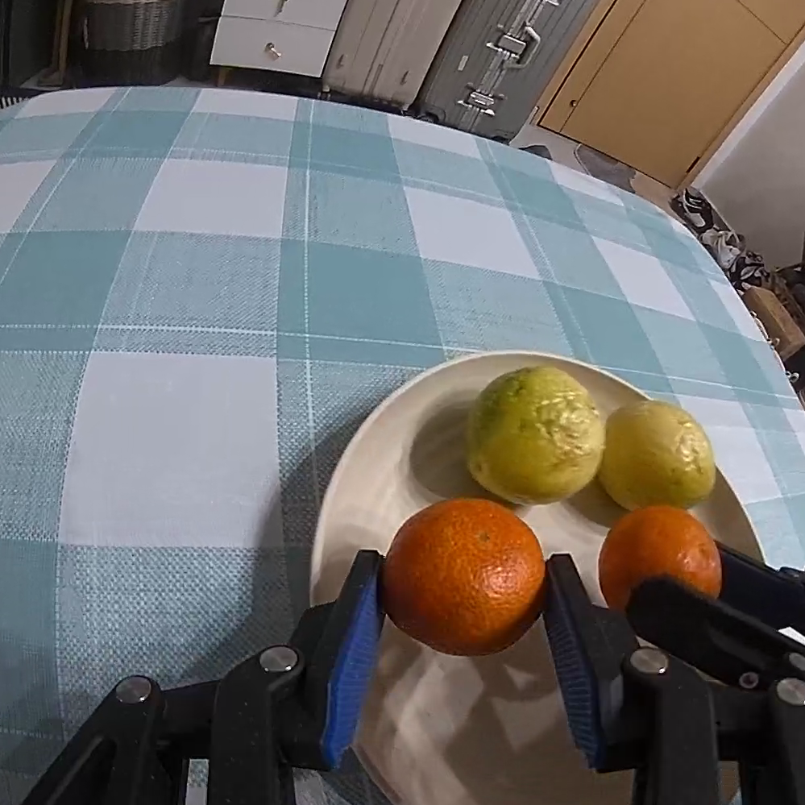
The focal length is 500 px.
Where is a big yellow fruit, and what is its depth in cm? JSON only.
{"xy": [537, 429], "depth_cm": 15.0}
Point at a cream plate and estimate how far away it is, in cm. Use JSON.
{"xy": [466, 741], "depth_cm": 13.0}
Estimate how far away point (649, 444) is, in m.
0.175
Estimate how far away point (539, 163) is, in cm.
38.3
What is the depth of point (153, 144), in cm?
21.1
